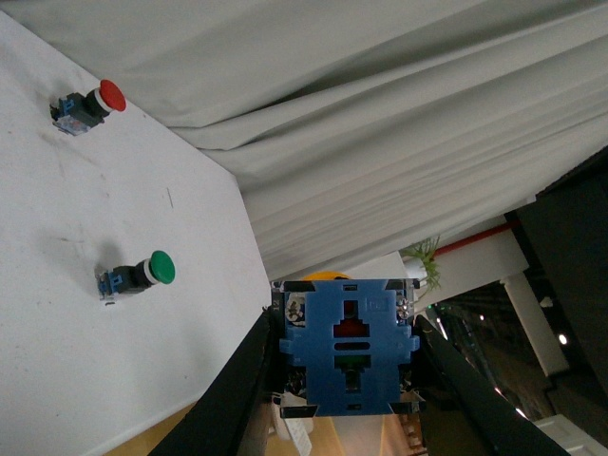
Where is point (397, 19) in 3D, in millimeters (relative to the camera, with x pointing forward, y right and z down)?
(591, 146, -336)

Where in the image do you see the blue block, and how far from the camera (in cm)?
(347, 353), 8.3 cm

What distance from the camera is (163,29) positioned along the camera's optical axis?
1.576 feet

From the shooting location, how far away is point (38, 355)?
31.5 centimetres

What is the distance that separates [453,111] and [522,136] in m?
0.417

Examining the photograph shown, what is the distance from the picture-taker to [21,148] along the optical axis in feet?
1.233

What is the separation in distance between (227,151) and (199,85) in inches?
8.48

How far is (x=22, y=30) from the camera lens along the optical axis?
43.9 centimetres

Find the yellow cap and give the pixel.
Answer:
[323, 276]

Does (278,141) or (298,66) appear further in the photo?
(278,141)

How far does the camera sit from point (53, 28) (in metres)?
0.450

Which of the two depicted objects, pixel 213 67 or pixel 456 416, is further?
pixel 213 67

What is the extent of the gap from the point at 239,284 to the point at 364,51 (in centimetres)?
48.5

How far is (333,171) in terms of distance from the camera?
98.6 cm

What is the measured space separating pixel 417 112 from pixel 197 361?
0.738 metres

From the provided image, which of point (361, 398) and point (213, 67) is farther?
point (213, 67)

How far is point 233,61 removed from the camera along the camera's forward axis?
577mm

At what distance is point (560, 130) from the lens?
1.235 m

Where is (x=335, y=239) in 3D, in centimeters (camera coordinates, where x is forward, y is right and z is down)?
(144.0, 11.8, 2.6)
